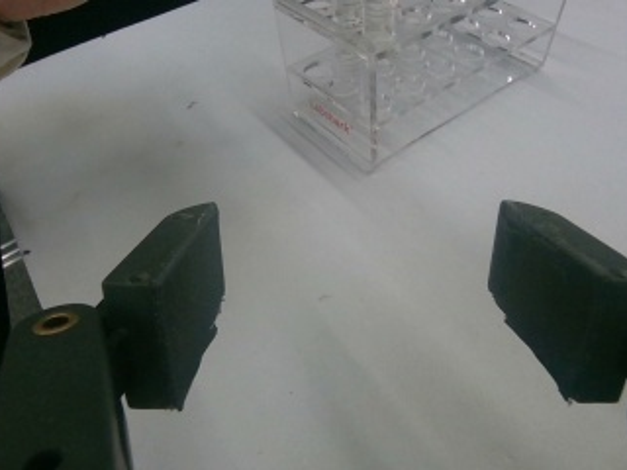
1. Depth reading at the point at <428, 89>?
Looks like 0.234 m.
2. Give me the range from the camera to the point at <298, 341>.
The depth is 0.183 m.
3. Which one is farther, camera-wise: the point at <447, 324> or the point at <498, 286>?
The more distant is the point at <447, 324>.
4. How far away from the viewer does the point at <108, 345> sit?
It's 0.067 m away.
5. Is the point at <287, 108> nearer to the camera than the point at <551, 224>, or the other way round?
Should be the point at <551, 224>.
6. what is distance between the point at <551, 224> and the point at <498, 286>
Estimated: 0.018 m.
